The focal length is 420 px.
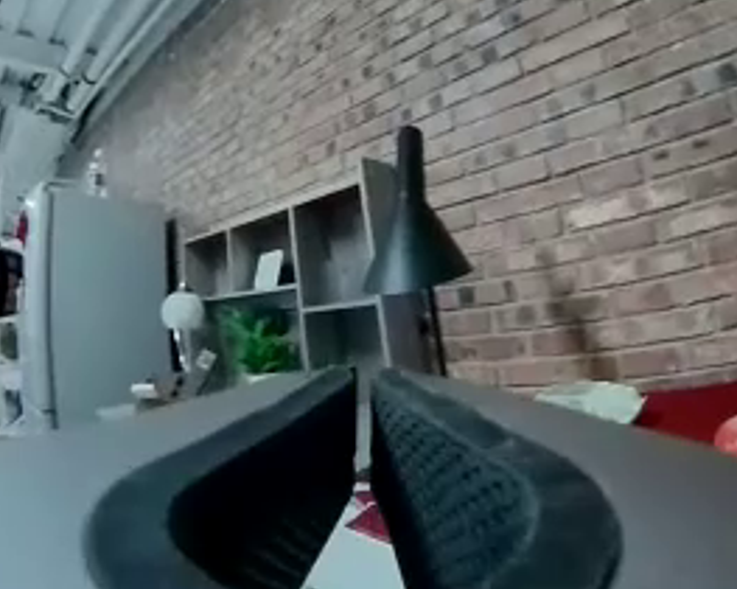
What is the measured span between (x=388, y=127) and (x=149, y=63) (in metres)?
1.947

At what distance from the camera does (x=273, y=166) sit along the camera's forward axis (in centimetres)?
135.8

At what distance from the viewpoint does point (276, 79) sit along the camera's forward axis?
1.322 meters

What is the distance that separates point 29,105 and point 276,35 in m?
2.662

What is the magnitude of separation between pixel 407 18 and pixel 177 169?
1.350m

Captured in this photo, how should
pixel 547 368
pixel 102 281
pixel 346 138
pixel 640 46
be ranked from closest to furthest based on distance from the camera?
1. pixel 640 46
2. pixel 547 368
3. pixel 346 138
4. pixel 102 281

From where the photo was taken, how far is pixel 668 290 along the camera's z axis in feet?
2.271

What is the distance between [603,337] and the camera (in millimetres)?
778

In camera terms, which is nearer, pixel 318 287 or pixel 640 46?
pixel 640 46

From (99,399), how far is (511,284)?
1523 mm

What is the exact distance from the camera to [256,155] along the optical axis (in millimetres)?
1414

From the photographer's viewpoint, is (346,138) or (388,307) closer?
(388,307)

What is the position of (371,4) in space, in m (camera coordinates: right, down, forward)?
(0.011, -0.828, 1.027)

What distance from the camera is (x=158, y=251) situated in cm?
173.2

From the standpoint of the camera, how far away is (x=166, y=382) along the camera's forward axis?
1.155 meters

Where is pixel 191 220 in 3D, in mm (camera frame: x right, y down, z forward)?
(-762, -292, 1736)

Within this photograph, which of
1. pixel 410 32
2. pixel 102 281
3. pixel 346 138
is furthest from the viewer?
pixel 102 281

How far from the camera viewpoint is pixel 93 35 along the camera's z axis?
1.741 metres

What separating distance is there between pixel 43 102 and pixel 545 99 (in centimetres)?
334.5

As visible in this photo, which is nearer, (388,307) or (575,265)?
(575,265)

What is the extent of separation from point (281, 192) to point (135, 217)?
0.777 m

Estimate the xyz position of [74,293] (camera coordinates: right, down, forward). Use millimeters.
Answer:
(-1112, 54, 1462)

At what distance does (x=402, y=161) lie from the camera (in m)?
0.605
